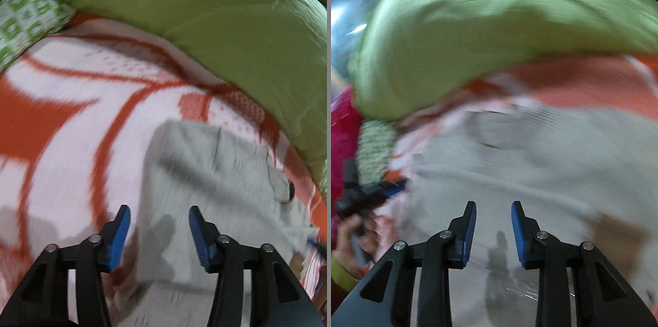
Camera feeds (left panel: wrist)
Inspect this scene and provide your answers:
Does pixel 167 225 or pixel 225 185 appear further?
pixel 225 185

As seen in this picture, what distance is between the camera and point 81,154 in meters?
0.150

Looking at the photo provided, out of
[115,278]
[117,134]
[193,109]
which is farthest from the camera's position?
[193,109]

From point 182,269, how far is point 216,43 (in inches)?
12.87

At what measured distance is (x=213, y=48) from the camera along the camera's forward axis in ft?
0.690

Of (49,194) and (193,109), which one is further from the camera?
(193,109)

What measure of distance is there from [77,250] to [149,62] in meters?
0.285

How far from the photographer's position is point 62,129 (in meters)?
0.147

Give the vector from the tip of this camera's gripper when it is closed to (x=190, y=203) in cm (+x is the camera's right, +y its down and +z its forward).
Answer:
(3.2, 0.3, 2.7)

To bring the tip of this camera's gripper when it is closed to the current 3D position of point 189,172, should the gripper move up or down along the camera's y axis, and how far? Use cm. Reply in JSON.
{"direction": "up", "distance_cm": 2.9}

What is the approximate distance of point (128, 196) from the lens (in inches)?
6.07

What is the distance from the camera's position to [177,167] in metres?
0.164

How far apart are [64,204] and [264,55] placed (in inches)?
13.02

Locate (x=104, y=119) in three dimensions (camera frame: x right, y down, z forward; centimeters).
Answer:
(-7.0, -5.3, 17.0)

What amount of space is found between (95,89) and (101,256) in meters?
0.195

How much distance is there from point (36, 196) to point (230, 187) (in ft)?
0.778

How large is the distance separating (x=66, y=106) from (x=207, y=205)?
20.7 centimetres

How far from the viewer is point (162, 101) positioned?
0.210 metres

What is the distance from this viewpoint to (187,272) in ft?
0.408

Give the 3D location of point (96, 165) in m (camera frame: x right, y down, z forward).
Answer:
(-0.070, 0.001, 0.152)

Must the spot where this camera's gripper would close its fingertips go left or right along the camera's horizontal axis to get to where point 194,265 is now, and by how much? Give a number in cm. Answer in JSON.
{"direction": "right", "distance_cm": 3.5}

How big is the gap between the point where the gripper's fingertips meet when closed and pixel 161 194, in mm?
24

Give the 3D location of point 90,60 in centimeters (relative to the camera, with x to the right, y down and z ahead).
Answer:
(-11.5, -16.6, 18.9)

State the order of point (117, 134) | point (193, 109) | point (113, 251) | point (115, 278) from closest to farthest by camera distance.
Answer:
point (113, 251), point (115, 278), point (117, 134), point (193, 109)

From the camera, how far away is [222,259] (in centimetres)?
6.6

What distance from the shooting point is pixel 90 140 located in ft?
0.516

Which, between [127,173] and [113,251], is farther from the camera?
[127,173]
